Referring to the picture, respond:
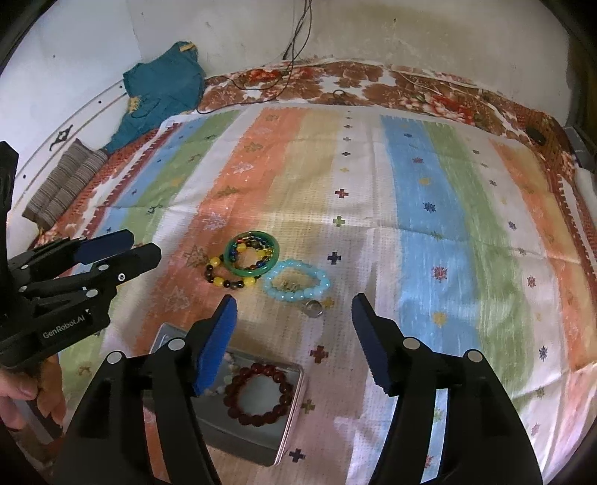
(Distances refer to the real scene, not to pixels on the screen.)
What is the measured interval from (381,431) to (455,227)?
0.954ft

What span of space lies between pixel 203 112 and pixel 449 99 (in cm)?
82.2

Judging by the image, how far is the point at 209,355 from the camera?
7.7 cm

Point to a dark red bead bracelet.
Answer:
[259,395]

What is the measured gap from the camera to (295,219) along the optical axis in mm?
321

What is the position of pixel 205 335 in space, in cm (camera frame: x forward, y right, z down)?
(8.3, -3.8, 3.7)

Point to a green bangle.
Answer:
(252,254)

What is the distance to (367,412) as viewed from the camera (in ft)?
0.552

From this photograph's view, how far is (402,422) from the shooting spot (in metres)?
0.043

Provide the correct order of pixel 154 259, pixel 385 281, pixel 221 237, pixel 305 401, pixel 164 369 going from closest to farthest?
pixel 164 369
pixel 154 259
pixel 305 401
pixel 385 281
pixel 221 237

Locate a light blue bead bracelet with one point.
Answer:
(296, 285)

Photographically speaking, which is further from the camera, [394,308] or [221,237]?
[221,237]

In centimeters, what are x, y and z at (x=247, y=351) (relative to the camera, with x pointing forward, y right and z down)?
(22.7, -5.6, 11.8)

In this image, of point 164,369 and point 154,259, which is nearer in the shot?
point 164,369

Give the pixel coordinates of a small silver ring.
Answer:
(312, 309)

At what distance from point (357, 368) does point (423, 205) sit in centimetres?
25.7

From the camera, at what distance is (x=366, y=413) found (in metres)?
0.168

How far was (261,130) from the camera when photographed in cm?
48.7

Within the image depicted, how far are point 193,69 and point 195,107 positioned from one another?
301 mm

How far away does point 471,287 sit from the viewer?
0.761 ft

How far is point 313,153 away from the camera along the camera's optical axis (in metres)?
0.411
